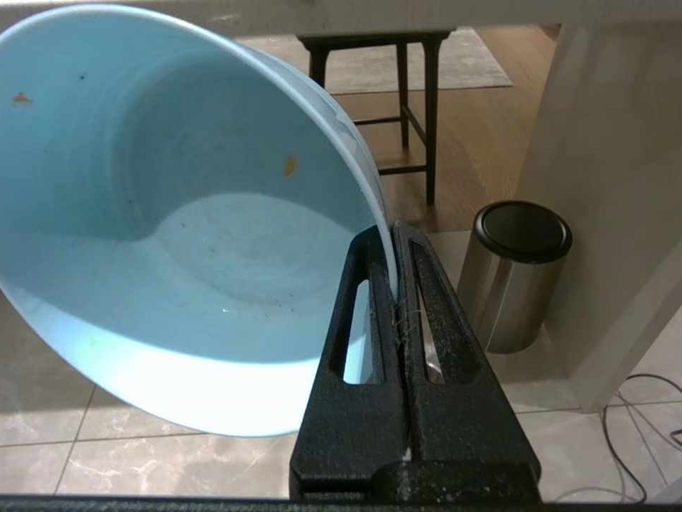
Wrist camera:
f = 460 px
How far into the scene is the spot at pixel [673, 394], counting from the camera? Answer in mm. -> Approximately 1019 mm.
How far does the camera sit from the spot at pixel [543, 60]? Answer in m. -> I'd estimate 2.429 m.
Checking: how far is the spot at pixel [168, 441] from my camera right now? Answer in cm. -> 98.7 cm or so.
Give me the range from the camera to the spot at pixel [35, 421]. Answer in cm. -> It's about 103.2 cm away.
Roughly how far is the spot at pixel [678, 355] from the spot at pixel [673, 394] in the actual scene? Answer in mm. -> My estimate is 116 mm.
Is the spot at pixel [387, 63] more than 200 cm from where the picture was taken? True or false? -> True
